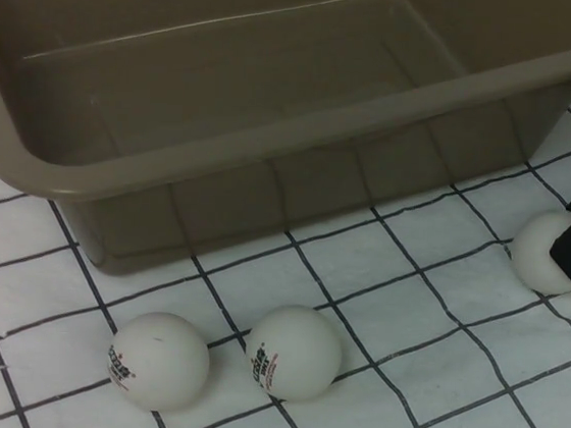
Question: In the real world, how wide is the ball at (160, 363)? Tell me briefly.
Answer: About 39 millimetres, judging by the image.

